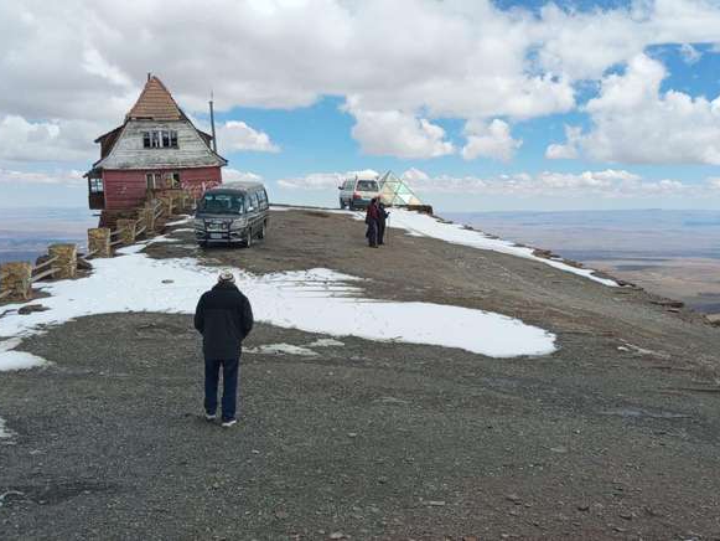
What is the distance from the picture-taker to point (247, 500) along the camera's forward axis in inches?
241

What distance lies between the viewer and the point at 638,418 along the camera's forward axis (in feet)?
32.2

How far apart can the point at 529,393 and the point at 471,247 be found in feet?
73.6

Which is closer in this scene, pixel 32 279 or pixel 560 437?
pixel 560 437

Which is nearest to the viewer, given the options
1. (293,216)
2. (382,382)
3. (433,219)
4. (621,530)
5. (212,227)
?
(621,530)

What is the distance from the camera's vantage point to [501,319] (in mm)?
16780

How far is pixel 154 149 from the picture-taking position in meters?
44.0

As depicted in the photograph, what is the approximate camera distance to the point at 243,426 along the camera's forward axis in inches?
329

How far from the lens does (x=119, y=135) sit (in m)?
43.6

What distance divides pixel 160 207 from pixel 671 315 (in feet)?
81.9

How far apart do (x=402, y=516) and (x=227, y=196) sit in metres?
19.9

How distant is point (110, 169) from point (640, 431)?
4096cm

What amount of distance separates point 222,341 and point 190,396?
205cm

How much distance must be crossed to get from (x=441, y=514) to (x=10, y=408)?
645cm

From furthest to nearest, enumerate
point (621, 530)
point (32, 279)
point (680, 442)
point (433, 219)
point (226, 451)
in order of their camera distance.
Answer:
point (433, 219) → point (32, 279) → point (680, 442) → point (226, 451) → point (621, 530)

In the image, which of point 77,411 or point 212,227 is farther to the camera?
point 212,227

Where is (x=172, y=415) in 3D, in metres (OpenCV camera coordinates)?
(-2.62, 2.02, 8.75)

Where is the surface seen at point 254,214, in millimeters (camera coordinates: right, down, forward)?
(-4297, -2302, 25402)

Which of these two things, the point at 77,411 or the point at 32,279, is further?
the point at 32,279

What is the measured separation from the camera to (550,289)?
24171 mm

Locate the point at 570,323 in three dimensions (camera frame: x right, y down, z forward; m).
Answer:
(5.83, 1.46, 17.10)

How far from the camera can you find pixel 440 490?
654 cm

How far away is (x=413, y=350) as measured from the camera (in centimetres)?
1358
